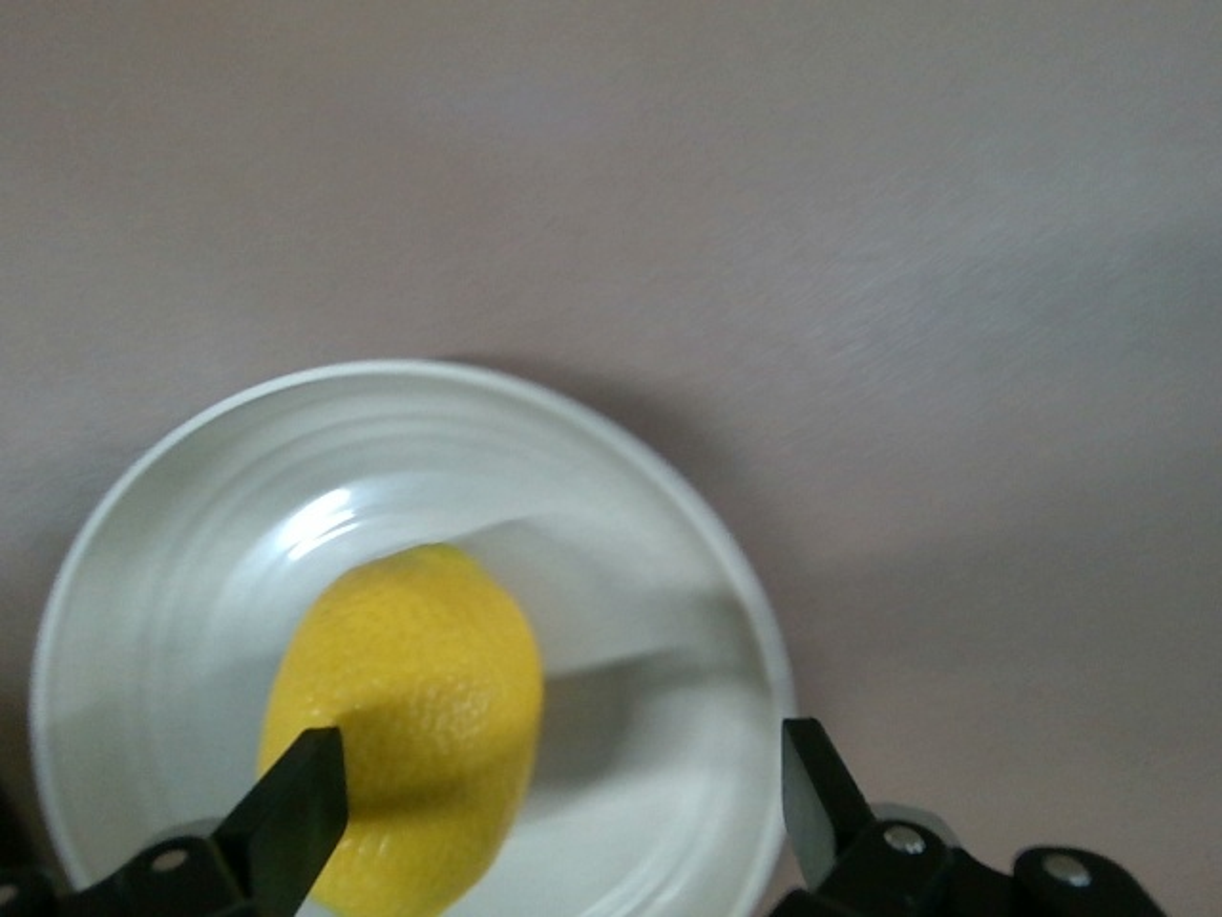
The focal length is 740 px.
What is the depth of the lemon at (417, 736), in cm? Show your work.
Actual size ≈ 6.2 cm
Endpoints: (269, 699), (532, 765)
Apparent size = √((532 - 269)² + (765 - 699)²) = 271 px
Distance from the camera = focal length × actual size / apparent size = 740 × 6.2 / 271 = 16.9 cm
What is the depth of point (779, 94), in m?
0.193
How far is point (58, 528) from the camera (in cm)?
21.4
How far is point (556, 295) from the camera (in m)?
0.200
